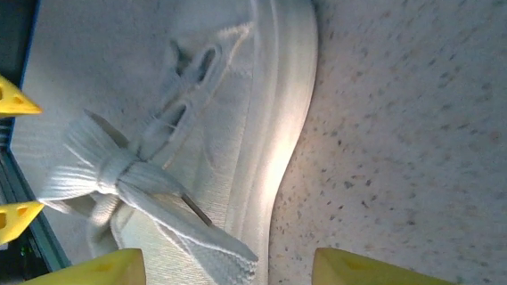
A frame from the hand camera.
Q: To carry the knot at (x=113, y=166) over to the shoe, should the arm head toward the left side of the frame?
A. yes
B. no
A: B
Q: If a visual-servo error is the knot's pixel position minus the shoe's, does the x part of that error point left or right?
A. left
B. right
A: A
